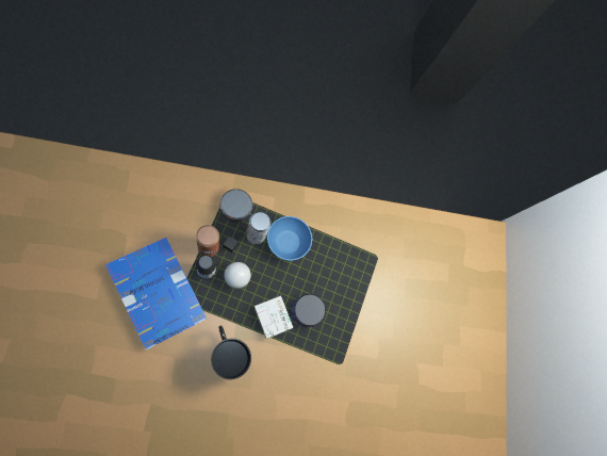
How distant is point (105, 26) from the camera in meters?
2.151

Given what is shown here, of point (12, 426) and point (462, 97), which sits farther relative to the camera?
point (462, 97)

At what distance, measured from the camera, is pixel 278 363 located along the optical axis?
1217 mm

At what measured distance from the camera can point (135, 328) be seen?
3.798ft

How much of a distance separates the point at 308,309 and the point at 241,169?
1.012 meters

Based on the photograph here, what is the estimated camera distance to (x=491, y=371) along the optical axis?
1.311 metres

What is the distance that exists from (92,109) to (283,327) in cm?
139.5

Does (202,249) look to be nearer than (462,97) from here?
Yes

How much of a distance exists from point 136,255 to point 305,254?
42.1 centimetres

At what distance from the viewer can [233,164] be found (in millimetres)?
2087

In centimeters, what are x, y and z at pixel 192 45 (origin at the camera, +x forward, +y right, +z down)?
(220.2, -50.7, -83.1)

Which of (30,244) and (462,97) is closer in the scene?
(30,244)

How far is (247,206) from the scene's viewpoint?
1.273 m

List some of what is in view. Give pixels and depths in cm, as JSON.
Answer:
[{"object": "mug", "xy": [230, 357], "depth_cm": 119.7}, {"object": "bottle", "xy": [206, 266], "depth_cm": 113.5}, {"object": "can", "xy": [258, 227], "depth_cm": 116.1}]

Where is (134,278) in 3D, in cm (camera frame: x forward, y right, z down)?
(118.7, -41.3, 12.4)

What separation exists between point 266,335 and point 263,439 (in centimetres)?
24.7

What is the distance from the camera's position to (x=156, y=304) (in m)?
1.180

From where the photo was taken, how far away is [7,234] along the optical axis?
118.6 cm
